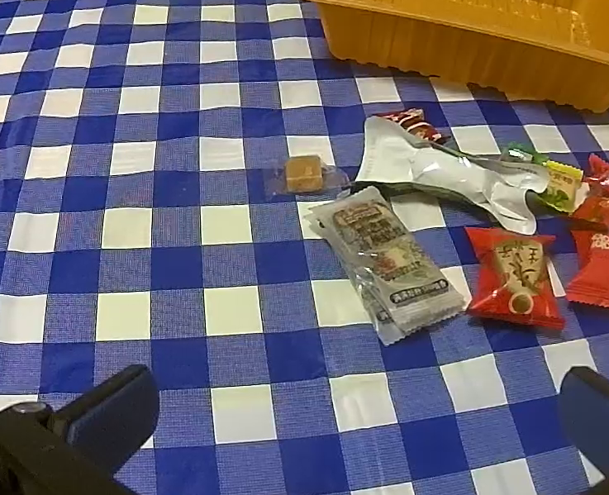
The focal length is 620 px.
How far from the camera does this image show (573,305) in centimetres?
31.6

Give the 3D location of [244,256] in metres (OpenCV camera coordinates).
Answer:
(-0.033, 0.005, 0.330)

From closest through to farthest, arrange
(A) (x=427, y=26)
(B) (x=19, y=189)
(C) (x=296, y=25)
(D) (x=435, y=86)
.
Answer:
(B) (x=19, y=189) → (A) (x=427, y=26) → (D) (x=435, y=86) → (C) (x=296, y=25)

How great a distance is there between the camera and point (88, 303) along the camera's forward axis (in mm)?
303

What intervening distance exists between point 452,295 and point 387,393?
0.202ft

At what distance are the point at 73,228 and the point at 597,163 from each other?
0.332 meters

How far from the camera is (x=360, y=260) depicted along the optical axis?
308 mm

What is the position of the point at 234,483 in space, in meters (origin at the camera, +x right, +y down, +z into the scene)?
(-0.032, 0.103, 0.253)

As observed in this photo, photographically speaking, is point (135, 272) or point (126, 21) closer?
point (135, 272)

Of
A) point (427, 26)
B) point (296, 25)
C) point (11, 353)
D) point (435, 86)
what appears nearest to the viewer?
point (11, 353)

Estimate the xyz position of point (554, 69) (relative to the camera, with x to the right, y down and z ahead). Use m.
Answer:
(0.174, -0.125, 0.394)

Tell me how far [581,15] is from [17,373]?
1.790 ft

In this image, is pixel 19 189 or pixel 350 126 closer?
pixel 19 189

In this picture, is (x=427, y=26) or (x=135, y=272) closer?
(x=135, y=272)

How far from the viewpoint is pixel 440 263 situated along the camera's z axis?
1.092ft

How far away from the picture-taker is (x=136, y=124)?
389 millimetres

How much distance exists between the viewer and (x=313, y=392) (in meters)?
0.282

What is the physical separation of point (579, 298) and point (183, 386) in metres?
0.207

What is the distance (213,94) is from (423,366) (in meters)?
0.235

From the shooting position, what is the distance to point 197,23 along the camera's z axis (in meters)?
0.466

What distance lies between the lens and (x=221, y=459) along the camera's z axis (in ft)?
0.854

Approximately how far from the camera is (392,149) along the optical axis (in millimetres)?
368

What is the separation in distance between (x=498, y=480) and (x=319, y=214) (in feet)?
0.536
